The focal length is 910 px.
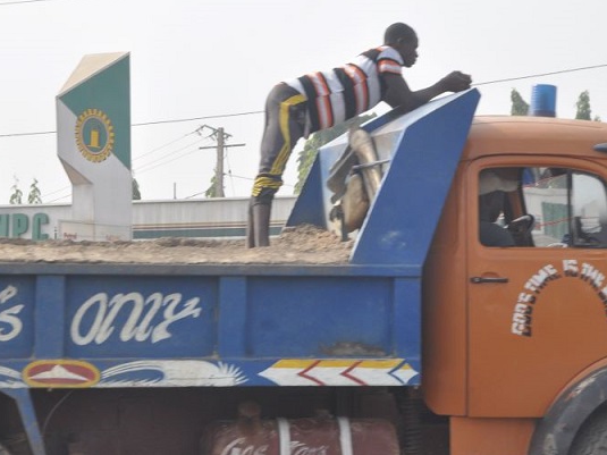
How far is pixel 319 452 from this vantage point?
451cm

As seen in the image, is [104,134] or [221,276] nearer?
[221,276]

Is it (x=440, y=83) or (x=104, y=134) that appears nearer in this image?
(x=440, y=83)

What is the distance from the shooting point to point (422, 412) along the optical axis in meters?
4.87

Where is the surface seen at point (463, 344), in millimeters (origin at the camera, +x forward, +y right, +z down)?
(4565, 801, 585)

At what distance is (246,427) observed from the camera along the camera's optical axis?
14.9ft

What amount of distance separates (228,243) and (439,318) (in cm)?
164

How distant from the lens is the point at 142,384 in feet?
13.9

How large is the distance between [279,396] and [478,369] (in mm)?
1053

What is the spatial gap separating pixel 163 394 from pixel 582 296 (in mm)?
2193

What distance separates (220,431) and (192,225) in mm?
24535

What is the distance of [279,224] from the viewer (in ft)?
72.0

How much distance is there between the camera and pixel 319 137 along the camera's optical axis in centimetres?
3761

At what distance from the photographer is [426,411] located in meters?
4.87

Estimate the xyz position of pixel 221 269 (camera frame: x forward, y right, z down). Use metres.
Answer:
(4.25, -0.38, 0.19)

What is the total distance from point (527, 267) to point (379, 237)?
804mm

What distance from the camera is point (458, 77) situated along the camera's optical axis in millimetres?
5250

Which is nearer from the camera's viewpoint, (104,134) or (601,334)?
(601,334)

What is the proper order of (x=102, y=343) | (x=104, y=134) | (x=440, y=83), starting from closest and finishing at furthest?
1. (x=102, y=343)
2. (x=440, y=83)
3. (x=104, y=134)

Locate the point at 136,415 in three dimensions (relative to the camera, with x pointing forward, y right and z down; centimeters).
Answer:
(468, -85, 96)

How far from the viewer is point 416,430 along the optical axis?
4.86 m

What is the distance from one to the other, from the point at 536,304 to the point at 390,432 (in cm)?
98

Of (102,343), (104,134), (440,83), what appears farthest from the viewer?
(104,134)
